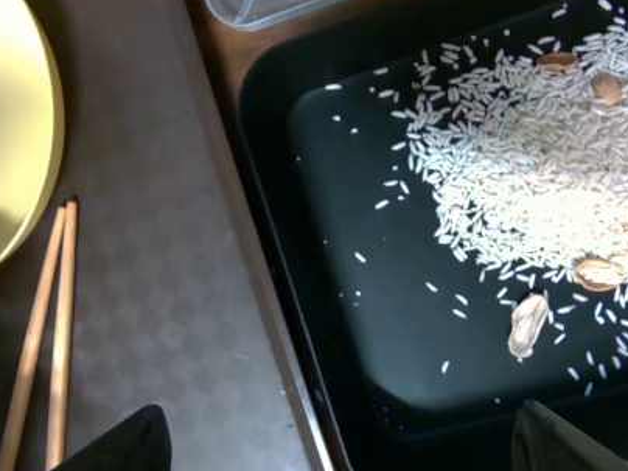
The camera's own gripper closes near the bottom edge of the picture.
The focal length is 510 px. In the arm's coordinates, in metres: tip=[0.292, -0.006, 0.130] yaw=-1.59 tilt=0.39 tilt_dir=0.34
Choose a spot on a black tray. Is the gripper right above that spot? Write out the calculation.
Black tray: at (423, 420)
Going straight down, the gripper lands at: (375, 321)
Gap right in the picture ≈ 0.023 m
Gap up in the picture ≈ -0.047 m
Picture right, in the arm's axes = (cos(yaw), sin(yaw)) = (cos(-1.59), sin(-1.59)) = (-0.019, -1.000)
Picture up, in the arm's axes = (-sin(yaw), cos(yaw)) = (1.000, -0.019)
Move = gap right × picture right + gap up × picture up = 0.023 × (-0.019, -1.000) + (-0.047) × (1.000, -0.019) = (-0.047, -0.022) m
New position = tip + move = (0.292, -0.006) + (-0.047, -0.022) = (0.245, -0.028) m
Distance to move = √((-0.047)² + (-0.022)²) = 0.052 m
Lined up (within 0.02 m)? 0.052 ≥ 0.02, so no
